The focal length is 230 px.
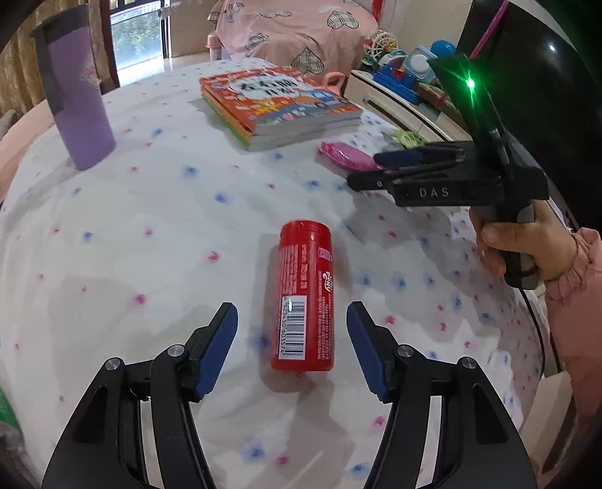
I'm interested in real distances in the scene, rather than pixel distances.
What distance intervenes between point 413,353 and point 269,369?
8.3 centimetres

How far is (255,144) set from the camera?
20.8cm

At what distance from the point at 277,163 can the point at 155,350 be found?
18.4 centimetres

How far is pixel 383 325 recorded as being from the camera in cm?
14.3

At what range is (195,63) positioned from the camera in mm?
1878

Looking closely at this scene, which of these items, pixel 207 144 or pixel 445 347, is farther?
pixel 207 144

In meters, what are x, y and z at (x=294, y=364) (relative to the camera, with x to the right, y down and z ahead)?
(0.002, 0.058, 0.105)

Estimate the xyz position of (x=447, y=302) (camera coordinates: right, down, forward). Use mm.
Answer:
(132, 46, 157)

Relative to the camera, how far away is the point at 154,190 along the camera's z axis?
174 millimetres

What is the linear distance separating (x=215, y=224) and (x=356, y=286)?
111mm

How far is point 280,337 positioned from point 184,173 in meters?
0.162

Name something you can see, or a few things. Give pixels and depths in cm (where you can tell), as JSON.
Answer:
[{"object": "pink sleeve", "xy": [573, 307]}, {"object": "barcode label", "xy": [301, 300], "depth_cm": 11.9}, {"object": "dark lid", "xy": [61, 20]}]

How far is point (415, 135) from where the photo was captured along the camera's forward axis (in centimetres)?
24.1

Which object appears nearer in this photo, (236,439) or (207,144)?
(236,439)

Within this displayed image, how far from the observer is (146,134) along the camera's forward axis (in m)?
0.215

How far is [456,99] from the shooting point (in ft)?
0.311

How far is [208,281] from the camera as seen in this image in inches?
5.65

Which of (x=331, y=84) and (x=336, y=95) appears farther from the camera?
(x=331, y=84)
